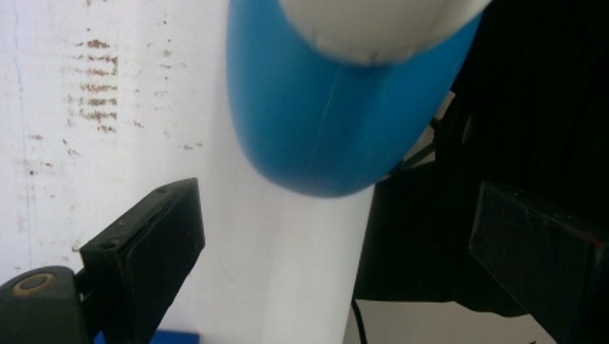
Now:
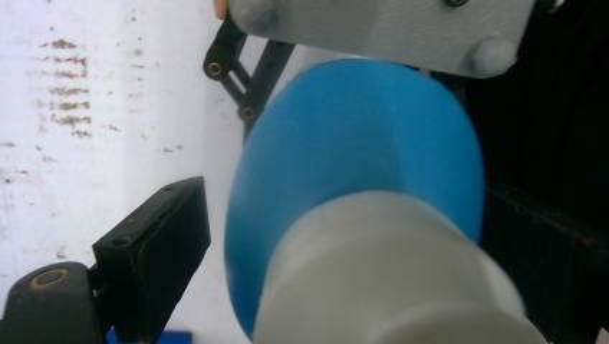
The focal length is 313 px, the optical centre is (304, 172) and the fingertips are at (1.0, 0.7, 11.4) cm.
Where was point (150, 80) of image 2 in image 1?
[175, 80]
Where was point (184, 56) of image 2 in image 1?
[209, 58]
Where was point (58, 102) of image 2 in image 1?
[87, 98]
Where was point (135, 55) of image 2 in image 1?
[164, 55]
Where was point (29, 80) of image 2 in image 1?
[62, 77]
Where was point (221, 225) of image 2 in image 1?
[235, 223]
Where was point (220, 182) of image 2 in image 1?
[236, 179]
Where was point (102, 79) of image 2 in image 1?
[131, 77]
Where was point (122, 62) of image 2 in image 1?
[151, 62]
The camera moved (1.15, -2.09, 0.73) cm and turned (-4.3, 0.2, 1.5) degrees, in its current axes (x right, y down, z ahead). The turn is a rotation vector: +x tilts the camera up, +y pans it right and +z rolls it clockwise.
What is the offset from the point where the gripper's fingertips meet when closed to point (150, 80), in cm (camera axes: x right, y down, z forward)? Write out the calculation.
In image 1: (175, 80)
Lens distortion: small
With the camera's turn undone = (175, 80) rotated by (4.3, -0.2, -1.5) degrees = (168, 57)
Shift in y = 57 − 80 = -23 px
Pixels from centre = 57 − 172 = -115 px
Depth = (focal length × move down − pixels from centre × move ahead) ÷ shift = (313 × (-2.09) − (-115) × 0.73) ÷ (-23) = (-654.17 − (-83.95)) ÷ (-23) = -570.22 ÷ (-23) = 24.8 cm
Right of the camera ≈ -12.4 cm
Down from the camera ≈ -7.3 cm
Offset = (right, down, depth) − fingertips = (-12.4, -7.3, 24.8) − (1.0, 0.7, 11.4) = (-13.4, -8.0, 13.4) cm
Would closing now pinch that exact spot? no
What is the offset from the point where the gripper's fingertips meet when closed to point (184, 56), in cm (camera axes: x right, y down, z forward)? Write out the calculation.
In image 1: (209, 58)
Lens distortion: small
With the camera's turn undone = (209, 58) rotated by (4.3, -0.2, -1.5) degrees = (202, 33)
Shift in y = 33 − 56 = -23 px
Pixels from centre = 33 − 172 = -139 px
Depth = (focal length × move down − pixels from centre × move ahead) ÷ shift = (313 × (-2.09) − (-139) × 0.73) ÷ (-23) = (-654.17 − (-101.47)) ÷ (-23) = -552.7 ÷ (-23) = 24.0 cm
Right of the camera = (x − centre x) × depth ÷ focal length = (184 − 304) × 24.0 ÷ 313 = -9.2 cm
Down from the camera = (y − centre y) × depth ÷ focal length = (56 − 172) × 24.0 ÷ 313 = -8.9 cm
Offset = (right, down, depth) − fingertips = (-9.2, -8.9, 24.0) − (1.0, 0.7, 11.4) = (-10.2, -9.6, 12.6) cm
Would closing now pinch that exact spot? no
